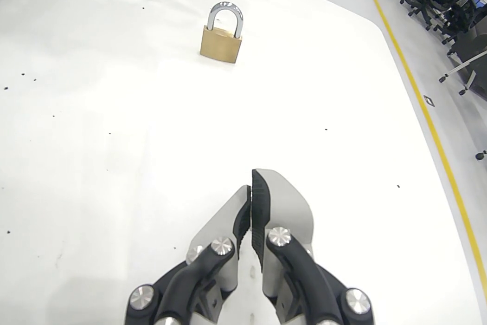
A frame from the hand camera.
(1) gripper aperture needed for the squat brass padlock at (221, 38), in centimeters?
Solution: Roughly 4.4 cm.
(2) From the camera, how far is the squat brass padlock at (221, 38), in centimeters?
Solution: The depth is 25.1 cm.
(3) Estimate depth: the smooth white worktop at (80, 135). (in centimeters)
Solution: The camera is 18.5 cm from the smooth white worktop at (80, 135).
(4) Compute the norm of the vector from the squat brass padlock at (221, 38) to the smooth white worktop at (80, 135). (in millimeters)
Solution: Just about 184 mm.
